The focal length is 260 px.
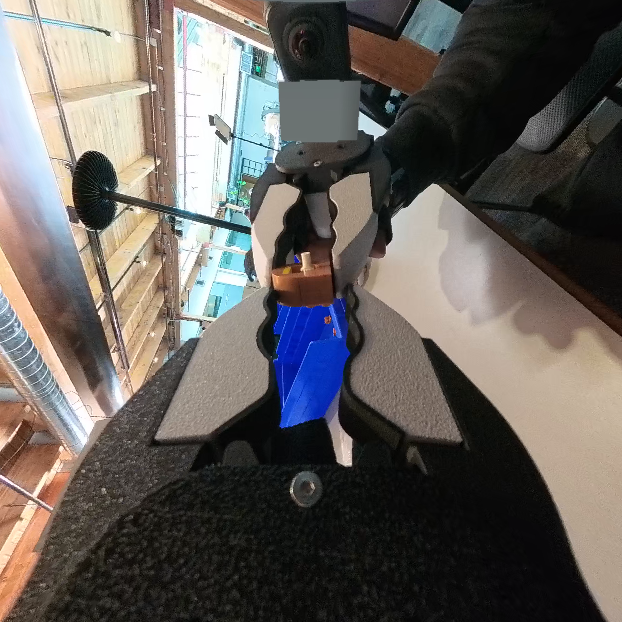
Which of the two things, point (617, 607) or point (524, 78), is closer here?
point (617, 607)

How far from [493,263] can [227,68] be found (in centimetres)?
643.6

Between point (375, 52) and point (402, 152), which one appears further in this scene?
point (375, 52)

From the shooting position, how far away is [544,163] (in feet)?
3.322

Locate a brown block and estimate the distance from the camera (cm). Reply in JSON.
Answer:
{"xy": [303, 286], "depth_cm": 12.7}

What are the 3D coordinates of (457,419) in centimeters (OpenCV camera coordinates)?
(3.7, 2.7, 6.6)

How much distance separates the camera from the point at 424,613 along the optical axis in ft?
0.119

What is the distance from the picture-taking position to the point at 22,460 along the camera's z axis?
11.101 ft

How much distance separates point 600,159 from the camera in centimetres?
30.0

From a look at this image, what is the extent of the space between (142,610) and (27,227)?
2.896 meters

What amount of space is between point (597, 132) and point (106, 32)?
5.447 meters

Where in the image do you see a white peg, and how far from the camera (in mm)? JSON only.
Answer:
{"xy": [305, 260], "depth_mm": 136}

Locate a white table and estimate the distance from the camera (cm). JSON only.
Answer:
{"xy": [488, 336], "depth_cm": 23.7}

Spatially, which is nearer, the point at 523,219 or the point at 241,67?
the point at 523,219

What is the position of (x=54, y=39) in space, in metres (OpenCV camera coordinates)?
(-2.780, -2.952, 2.833)

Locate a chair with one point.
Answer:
[572,84]

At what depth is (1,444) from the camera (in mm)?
2624

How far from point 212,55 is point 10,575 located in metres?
8.457

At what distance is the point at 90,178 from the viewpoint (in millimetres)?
1323

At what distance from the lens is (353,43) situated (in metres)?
1.187

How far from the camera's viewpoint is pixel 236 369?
0.260ft

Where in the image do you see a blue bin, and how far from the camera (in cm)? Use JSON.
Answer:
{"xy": [309, 363], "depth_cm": 44.7}
